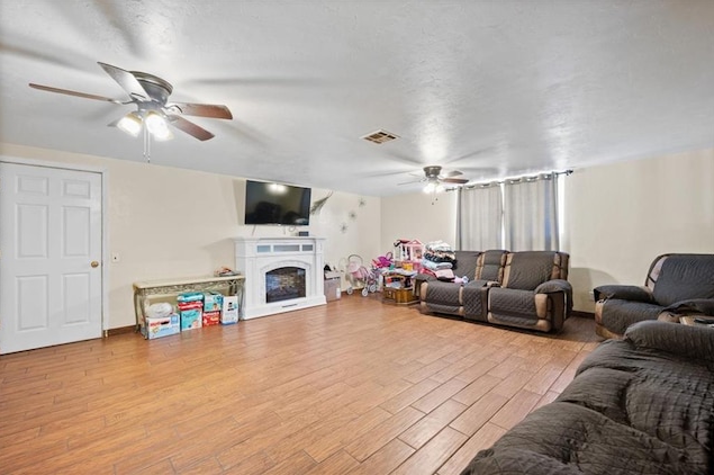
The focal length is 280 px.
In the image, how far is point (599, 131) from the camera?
280 cm

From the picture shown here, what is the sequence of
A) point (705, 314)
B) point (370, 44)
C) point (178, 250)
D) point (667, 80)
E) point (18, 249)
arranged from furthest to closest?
point (178, 250)
point (18, 249)
point (705, 314)
point (667, 80)
point (370, 44)

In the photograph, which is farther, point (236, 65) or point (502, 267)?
point (502, 267)

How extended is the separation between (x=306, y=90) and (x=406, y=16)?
2.97 feet

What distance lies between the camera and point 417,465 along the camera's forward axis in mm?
1508

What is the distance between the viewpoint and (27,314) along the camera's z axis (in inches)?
126

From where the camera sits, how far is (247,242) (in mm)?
4509

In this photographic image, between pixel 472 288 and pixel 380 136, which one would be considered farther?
pixel 472 288

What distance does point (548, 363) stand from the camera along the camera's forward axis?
272 centimetres

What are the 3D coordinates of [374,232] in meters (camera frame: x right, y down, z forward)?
(0.45, -0.13, 7.01)

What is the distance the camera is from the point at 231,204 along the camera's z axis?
473cm

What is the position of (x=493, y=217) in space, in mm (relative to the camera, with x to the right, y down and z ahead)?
(2465, -356, 5114)

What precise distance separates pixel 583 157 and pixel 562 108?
1858 millimetres

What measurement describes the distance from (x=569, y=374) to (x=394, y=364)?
5.01 ft

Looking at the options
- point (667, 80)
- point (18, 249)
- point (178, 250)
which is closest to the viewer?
point (667, 80)

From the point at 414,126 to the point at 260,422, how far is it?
269 cm

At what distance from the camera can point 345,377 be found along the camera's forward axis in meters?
2.49

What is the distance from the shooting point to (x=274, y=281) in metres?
4.92

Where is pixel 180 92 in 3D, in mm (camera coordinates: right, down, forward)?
(-1291, -1058, 2074)

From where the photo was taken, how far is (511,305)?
12.1ft

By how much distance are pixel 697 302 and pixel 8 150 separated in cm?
713

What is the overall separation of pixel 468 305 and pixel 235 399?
318 centimetres

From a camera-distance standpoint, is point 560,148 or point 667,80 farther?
point 560,148
